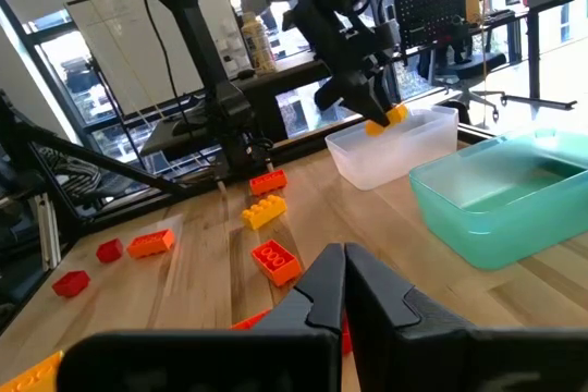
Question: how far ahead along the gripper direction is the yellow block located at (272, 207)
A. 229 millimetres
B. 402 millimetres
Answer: B.

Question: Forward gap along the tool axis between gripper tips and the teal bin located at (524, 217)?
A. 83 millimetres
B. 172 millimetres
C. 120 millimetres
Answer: B.

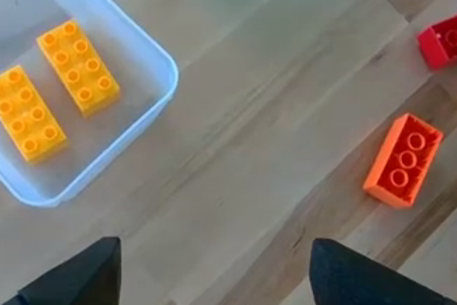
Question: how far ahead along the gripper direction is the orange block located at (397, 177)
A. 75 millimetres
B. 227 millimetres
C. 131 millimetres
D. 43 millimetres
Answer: B.

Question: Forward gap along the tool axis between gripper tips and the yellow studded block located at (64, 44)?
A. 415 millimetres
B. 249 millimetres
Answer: B.

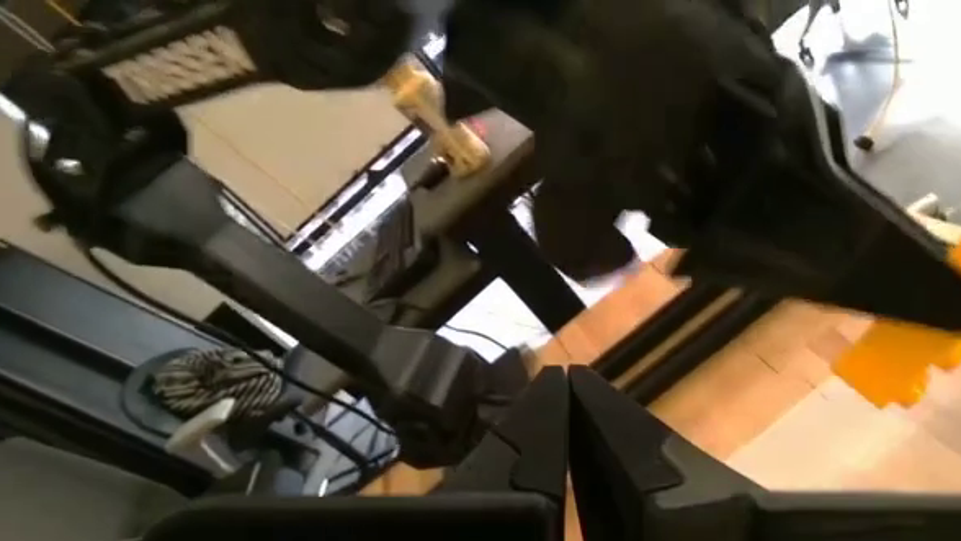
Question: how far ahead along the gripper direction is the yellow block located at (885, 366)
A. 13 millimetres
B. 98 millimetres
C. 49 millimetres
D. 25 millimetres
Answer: C.

